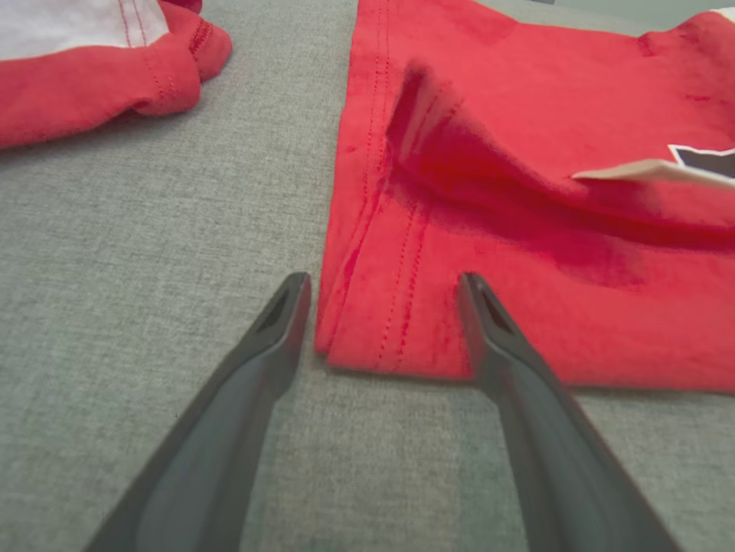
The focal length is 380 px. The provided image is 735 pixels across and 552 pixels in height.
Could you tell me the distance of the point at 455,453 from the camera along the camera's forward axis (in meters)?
0.094

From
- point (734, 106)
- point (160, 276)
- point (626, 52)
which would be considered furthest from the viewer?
point (626, 52)

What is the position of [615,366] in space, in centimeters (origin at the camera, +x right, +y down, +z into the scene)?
(6.9, 2.5, 10.1)

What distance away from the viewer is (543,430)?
0.066 m

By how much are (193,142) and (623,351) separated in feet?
0.527

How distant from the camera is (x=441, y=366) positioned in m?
0.100

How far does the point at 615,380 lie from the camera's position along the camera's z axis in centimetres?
10.2

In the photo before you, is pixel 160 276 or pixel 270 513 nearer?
pixel 270 513

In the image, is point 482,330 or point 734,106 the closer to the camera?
point 482,330

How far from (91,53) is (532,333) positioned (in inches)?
7.10

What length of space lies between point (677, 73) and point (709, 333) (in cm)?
16.6

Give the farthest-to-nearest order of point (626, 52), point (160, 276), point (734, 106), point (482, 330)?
1. point (626, 52)
2. point (734, 106)
3. point (160, 276)
4. point (482, 330)

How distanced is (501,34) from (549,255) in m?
0.157

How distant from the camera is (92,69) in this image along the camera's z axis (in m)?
0.128

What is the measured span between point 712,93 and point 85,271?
27.9 centimetres

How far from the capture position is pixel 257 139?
5.66 inches

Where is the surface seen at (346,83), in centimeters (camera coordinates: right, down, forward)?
(-1.0, -9.0, 16.9)

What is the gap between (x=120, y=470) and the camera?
0.288ft

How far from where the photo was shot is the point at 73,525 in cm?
8.2

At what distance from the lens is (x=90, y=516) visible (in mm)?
83

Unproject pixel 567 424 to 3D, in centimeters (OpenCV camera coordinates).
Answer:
(3.5, 2.6, 6.5)

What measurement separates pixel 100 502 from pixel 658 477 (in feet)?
0.448

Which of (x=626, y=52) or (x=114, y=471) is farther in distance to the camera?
(x=626, y=52)
